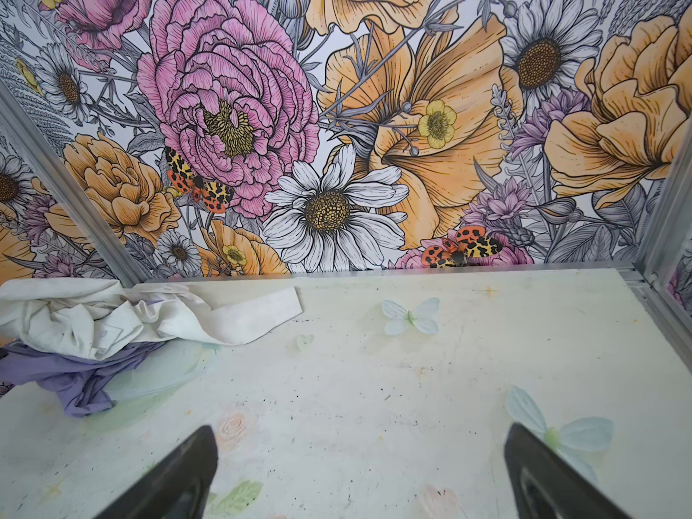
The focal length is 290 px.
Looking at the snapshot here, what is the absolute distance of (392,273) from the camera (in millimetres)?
620

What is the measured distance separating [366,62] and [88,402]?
26.60 inches

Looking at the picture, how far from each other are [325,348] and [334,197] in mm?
274

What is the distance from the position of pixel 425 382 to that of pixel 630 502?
0.22 m

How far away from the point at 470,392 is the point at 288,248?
18.75 inches

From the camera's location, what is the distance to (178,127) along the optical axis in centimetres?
59.8

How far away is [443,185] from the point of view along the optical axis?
515 mm

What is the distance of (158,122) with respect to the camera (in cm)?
60.4

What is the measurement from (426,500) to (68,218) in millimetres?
954

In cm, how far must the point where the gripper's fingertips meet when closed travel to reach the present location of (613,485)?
33.6

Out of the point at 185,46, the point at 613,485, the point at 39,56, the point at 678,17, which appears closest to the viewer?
the point at 613,485

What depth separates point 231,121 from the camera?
56.1 centimetres

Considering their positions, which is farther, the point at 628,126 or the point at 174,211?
the point at 174,211

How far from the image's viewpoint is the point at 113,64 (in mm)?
565

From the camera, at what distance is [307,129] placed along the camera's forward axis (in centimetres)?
53.0

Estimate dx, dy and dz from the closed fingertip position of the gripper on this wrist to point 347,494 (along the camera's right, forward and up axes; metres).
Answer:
(-0.001, 0.214, -0.186)

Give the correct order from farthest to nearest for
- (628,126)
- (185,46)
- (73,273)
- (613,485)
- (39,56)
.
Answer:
1. (73,273)
2. (39,56)
3. (185,46)
4. (628,126)
5. (613,485)

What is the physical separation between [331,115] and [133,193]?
0.53 meters

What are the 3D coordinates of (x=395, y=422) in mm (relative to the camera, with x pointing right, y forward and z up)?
(64, 355, -194)

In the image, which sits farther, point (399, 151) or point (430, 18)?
point (399, 151)

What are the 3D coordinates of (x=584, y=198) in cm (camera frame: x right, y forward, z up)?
(39.6, 46.7, 9.4)

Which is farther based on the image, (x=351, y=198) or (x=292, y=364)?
(x=351, y=198)

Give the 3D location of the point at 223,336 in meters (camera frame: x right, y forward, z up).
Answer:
(-0.230, 0.556, -0.138)

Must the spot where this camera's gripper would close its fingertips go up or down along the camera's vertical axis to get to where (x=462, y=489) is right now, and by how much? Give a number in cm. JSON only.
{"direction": "down", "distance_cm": 16.7}

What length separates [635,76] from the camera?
14.76 inches

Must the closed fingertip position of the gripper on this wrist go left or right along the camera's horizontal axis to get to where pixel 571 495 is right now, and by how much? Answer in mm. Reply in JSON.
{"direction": "right", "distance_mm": 47}

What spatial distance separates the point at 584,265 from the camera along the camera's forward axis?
1.691ft
